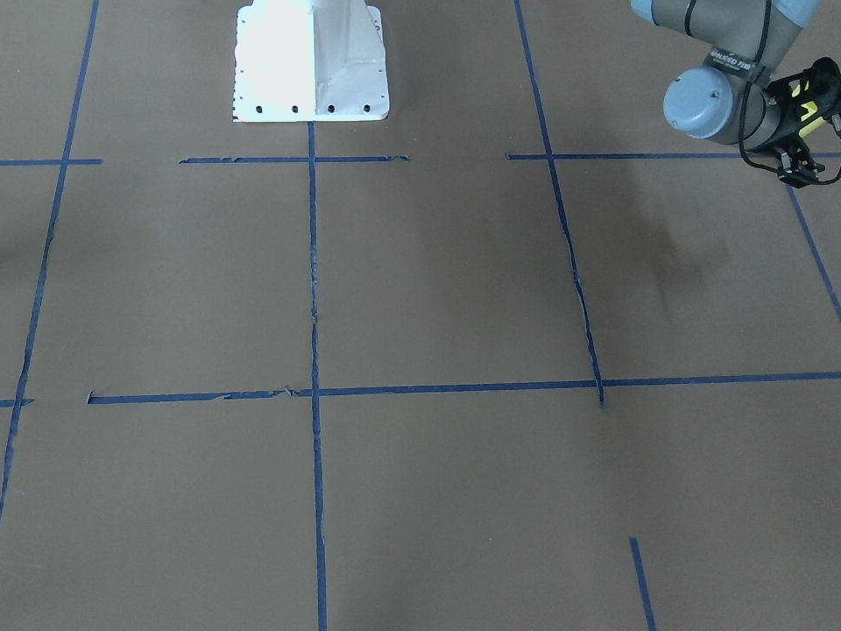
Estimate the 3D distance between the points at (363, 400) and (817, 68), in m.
0.703
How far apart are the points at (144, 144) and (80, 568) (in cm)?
64.4
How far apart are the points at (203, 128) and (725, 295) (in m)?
0.870
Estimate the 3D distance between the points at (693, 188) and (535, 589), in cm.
69.8
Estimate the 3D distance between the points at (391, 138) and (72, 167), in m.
0.517
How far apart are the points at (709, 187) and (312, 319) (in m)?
0.702
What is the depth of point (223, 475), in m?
0.784
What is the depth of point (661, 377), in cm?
86.5
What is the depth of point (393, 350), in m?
0.870
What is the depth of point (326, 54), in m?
0.986
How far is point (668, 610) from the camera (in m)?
0.741
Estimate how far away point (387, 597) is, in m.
0.733
